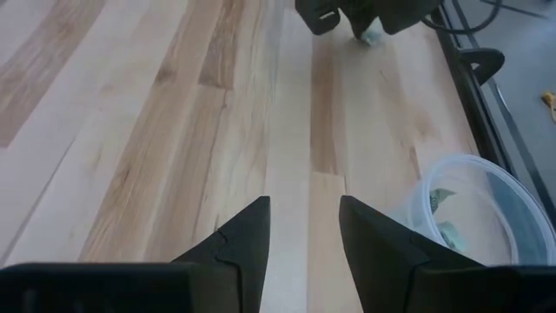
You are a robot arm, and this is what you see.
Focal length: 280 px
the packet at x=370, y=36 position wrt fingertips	right 12.7cm, then up 7.8cm, then forward 36.4cm
